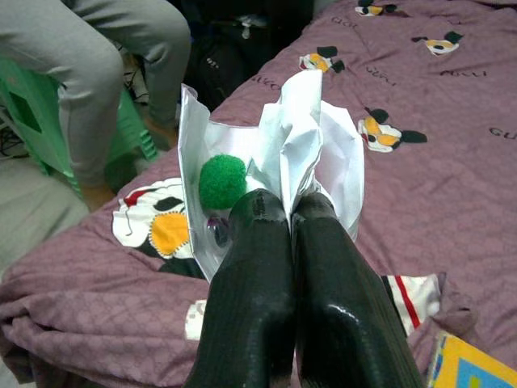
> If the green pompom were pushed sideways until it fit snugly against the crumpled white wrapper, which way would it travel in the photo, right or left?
right
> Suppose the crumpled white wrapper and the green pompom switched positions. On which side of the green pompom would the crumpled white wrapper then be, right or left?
left
